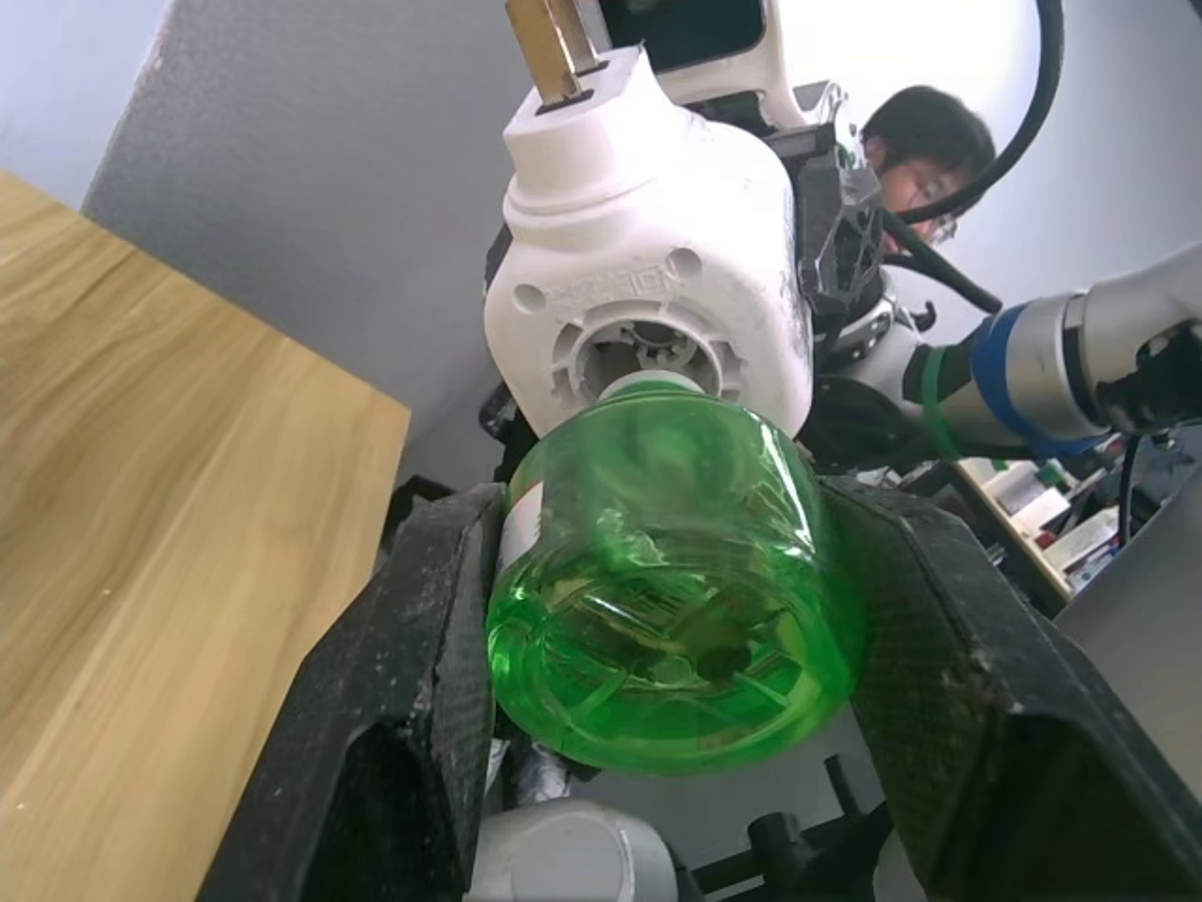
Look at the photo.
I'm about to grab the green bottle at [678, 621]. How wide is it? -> about 3.6cm
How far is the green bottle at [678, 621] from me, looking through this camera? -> about 7.9cm
